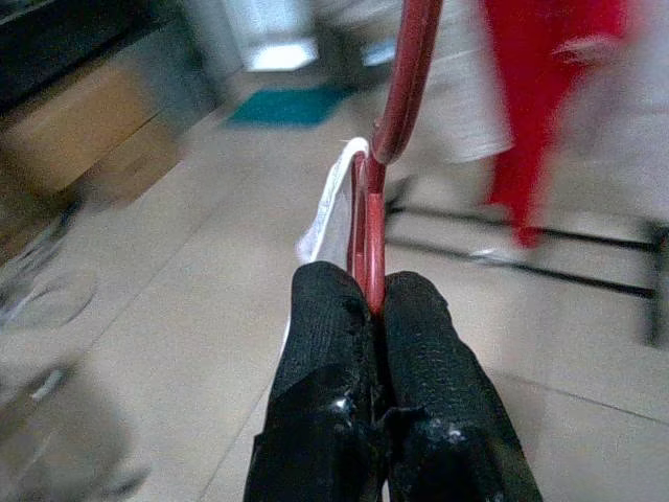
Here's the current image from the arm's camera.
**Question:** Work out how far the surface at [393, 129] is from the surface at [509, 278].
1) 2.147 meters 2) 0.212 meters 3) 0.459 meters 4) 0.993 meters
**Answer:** 4

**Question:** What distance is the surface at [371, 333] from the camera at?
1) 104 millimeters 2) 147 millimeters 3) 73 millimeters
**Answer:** 3

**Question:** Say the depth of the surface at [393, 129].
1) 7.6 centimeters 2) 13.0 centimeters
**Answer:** 1

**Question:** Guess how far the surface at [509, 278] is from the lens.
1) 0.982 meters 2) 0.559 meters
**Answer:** 1

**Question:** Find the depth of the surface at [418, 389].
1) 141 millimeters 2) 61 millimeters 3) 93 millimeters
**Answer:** 2

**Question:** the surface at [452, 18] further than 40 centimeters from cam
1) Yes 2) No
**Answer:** 1

